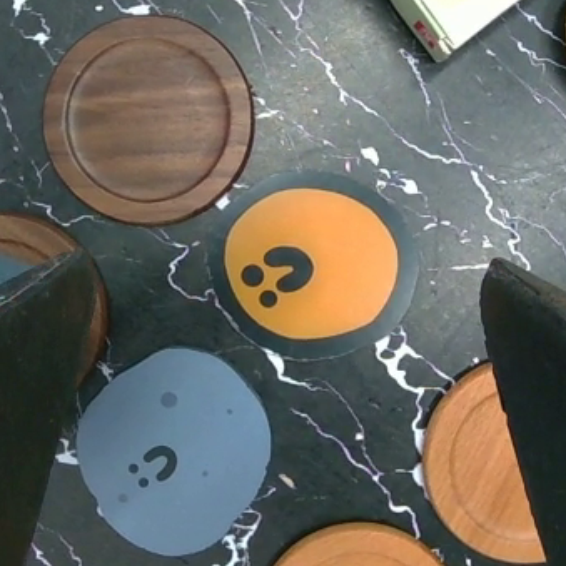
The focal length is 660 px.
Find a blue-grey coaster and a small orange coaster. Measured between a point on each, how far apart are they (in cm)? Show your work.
Blue-grey coaster: at (176, 434), depth ≈ 28.2 cm
Small orange coaster: at (473, 476), depth ≈ 28.1 cm
Difference across the image ≈ 13.0 cm
Depth difference = 28.2 - 28.1 = 0.1 cm
Distance = √(difference across the image² + depth difference²) = √(13.0² + 0.1²) = 13.0 cm
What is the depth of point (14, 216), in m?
0.276
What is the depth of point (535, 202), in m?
0.288
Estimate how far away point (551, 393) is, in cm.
10.8
